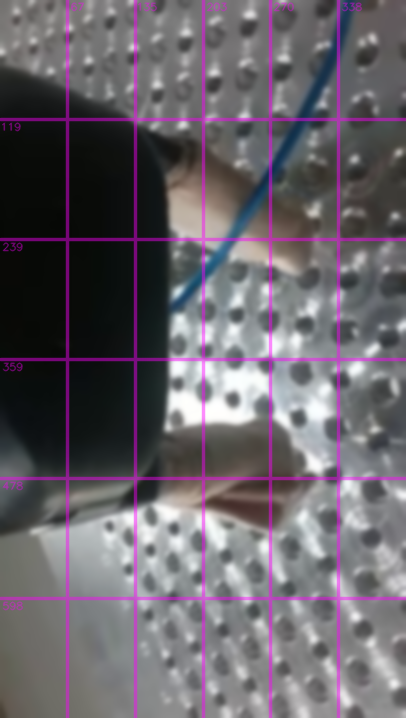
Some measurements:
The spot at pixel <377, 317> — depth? 17.0 centimetres
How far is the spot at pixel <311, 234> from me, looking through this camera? 16.4 centimetres
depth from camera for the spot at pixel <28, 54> 28.5 centimetres
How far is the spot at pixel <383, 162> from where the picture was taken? 16.4 centimetres
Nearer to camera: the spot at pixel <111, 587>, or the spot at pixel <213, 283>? the spot at pixel <213, 283>
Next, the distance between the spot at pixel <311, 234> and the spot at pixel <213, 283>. 5.7 centimetres
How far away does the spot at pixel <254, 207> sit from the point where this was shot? 14.4 centimetres
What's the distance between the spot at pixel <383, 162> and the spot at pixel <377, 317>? 3.9 centimetres
